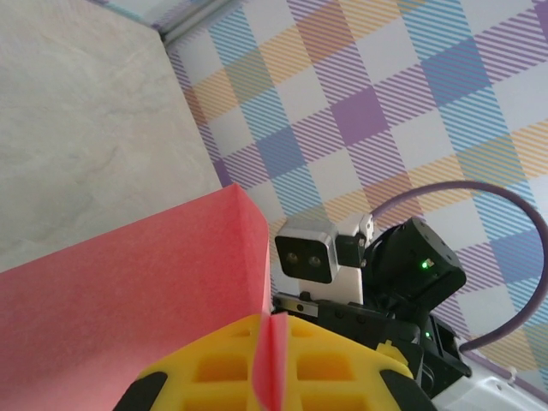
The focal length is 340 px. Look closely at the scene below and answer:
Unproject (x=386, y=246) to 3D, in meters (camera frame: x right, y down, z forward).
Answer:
(0.102, 0.034, 0.292)

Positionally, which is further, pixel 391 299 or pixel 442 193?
pixel 442 193

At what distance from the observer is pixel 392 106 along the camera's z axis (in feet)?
2.109

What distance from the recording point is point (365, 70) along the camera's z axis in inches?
25.47

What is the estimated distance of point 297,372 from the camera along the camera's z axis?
0.063 metres

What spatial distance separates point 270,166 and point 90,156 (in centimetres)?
39.4

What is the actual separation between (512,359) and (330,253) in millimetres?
686

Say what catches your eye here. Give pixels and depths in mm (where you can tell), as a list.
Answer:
- paper plane (128, 291)
- worktop (77, 111): 431 mm

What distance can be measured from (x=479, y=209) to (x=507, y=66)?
251 mm

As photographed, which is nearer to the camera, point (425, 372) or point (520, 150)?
point (425, 372)

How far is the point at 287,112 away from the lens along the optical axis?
0.711 m

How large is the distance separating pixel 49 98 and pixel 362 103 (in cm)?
52.3

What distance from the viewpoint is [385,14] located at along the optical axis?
617 mm

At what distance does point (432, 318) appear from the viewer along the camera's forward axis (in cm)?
34.5

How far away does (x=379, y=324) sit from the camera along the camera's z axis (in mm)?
228

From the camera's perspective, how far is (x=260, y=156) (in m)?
0.748

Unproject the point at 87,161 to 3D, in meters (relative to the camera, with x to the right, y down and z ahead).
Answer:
(-0.227, -0.057, 0.419)

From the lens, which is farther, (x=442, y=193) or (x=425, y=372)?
(x=442, y=193)
